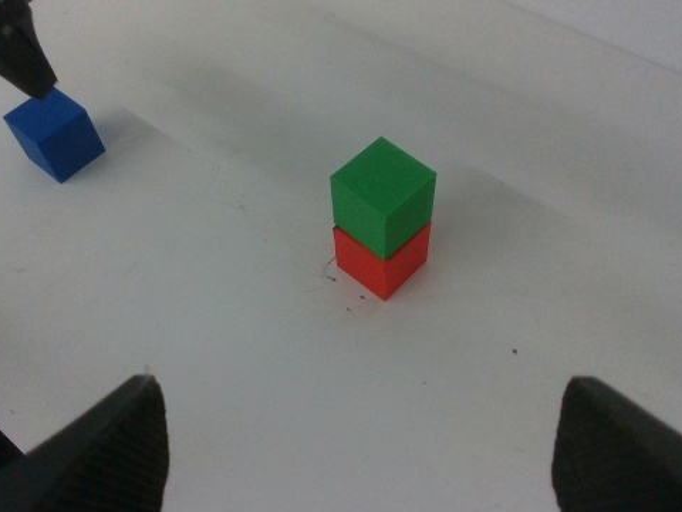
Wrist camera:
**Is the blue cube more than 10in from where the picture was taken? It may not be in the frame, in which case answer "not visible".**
yes

